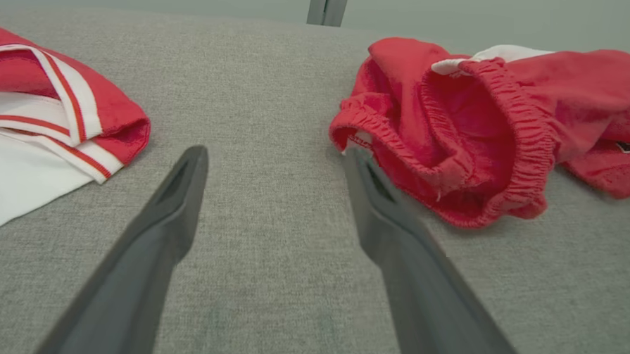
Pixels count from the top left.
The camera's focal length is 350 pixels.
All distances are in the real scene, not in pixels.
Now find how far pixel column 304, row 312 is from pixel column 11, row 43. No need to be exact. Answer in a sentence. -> Between pixel column 11, row 43 and pixel column 304, row 312, the distance is 23 cm.
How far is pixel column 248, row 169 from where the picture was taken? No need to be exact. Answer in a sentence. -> Pixel column 248, row 169 sits 21 cm from the camera.
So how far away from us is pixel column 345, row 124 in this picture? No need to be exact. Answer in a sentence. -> Seen from the camera, pixel column 345, row 124 lies at a depth of 20 cm.
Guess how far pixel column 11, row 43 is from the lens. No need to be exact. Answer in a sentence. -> The depth of pixel column 11, row 43 is 18 cm.
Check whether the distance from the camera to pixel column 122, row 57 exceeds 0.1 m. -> Yes
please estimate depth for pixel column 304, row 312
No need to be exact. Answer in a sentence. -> Pixel column 304, row 312 has a depth from the camera of 16 cm.
